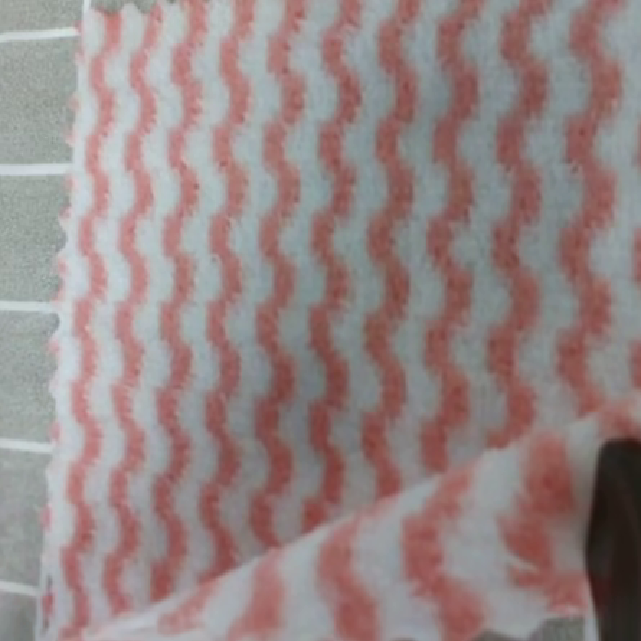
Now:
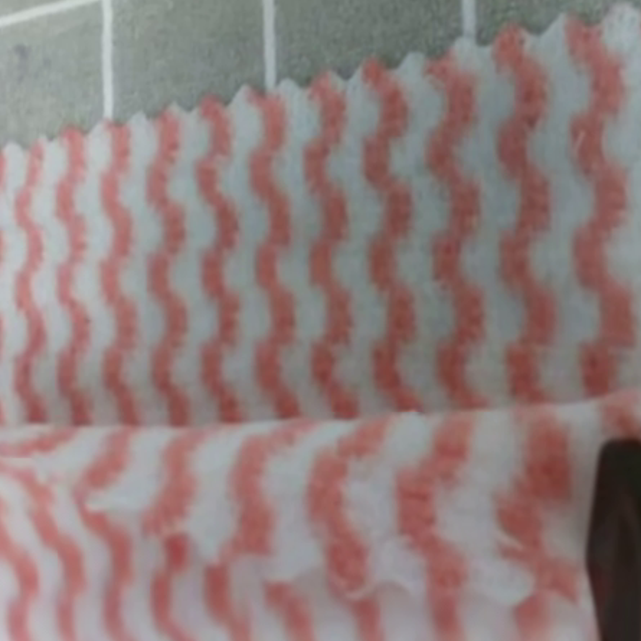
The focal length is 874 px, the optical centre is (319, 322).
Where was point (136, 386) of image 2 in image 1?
[243, 254]
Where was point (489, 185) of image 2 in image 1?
[632, 68]
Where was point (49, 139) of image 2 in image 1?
[169, 1]
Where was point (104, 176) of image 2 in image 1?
[224, 42]
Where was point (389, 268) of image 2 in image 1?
[518, 149]
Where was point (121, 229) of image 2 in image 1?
[238, 98]
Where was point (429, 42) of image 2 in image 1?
out of view
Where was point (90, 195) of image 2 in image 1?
[208, 61]
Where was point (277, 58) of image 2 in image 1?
out of view
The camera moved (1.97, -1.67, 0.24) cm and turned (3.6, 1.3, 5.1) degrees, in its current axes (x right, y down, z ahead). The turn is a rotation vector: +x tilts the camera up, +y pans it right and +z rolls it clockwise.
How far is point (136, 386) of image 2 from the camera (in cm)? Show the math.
In image 1: (243, 254)
Lens distortion: small
Without the rotation = (243, 254) rotated by (-3.6, -1.3, -5.1) degrees = (220, 317)
Parallax in x = 220 − 136 = 84 px
Pixels from centre = 220 − 319 = -99 px
Depth = (focal length × move right − pixels from centre × move ahead) / parallax = (874 × 1.97 − (-99) × 0.24) / 84 = (1721.78 − (-23.76)) / 84 = 1745.54 / 84 = 20.8 cm
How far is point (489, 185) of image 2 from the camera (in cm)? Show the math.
In image 1: (632, 68)
Lens distortion: small
Without the rotation = (632, 68) rotated by (-3.6, -1.3, -5.1) degrees = (584, 103)
Parallax in x = 584 − 489 = 95 px
Pixels from centre = 584 − 319 = 265 px
Depth = (focal length × move right − pixels from centre × move ahead) / parallax = (874 × 1.97 − 265 × 0.24) / 95 = (1721.78 − 63.6) / 95 = 1658.18 / 95 = 17.5 cm
